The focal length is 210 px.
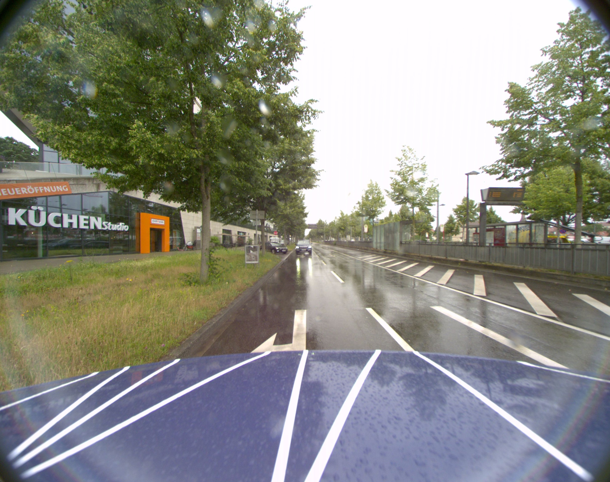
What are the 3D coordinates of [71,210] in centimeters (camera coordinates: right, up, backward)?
(-1644, 230, -1500)

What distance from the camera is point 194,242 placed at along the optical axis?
1171 inches

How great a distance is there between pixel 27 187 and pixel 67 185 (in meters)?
2.11

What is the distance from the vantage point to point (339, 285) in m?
8.16

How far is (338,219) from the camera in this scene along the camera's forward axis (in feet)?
153

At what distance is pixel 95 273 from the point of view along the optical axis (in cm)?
818

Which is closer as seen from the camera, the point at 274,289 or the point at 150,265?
the point at 274,289

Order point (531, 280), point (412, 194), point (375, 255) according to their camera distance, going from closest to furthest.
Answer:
point (531, 280) < point (412, 194) < point (375, 255)

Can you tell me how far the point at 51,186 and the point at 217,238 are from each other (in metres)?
22.9

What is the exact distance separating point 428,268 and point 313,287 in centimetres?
725

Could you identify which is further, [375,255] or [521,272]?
[375,255]

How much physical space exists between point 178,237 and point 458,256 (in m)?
47.0

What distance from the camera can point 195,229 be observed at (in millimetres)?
30803

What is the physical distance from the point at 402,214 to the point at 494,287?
61183mm

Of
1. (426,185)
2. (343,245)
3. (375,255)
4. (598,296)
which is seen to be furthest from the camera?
(343,245)

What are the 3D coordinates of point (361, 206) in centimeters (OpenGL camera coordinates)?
(691, 465, -2687)

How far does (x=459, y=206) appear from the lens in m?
25.7

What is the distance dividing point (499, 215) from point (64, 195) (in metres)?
53.2

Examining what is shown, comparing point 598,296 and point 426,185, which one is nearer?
point 598,296

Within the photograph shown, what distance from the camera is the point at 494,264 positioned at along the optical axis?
914 centimetres

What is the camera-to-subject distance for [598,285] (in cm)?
580

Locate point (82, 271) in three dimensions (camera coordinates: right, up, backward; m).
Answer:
(-9.28, -1.17, -8.90)

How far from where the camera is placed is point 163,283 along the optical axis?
22.5 feet
